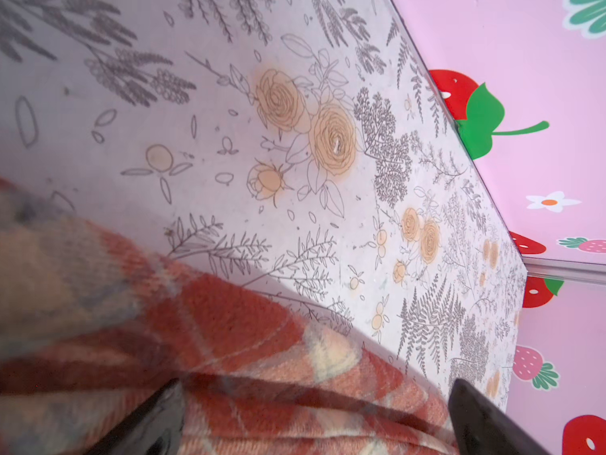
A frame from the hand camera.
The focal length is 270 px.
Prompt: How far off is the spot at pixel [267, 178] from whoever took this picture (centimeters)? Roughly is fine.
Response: Roughly 14 cm from the viewpoint.

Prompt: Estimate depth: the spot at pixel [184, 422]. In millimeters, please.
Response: About 95 mm.

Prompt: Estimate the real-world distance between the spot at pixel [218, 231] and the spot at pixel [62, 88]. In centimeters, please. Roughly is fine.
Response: approx 6 cm

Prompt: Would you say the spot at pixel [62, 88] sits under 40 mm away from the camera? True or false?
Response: false

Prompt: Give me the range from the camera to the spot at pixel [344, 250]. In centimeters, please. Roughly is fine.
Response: Roughly 18 cm.

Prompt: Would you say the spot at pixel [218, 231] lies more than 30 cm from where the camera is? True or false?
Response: false

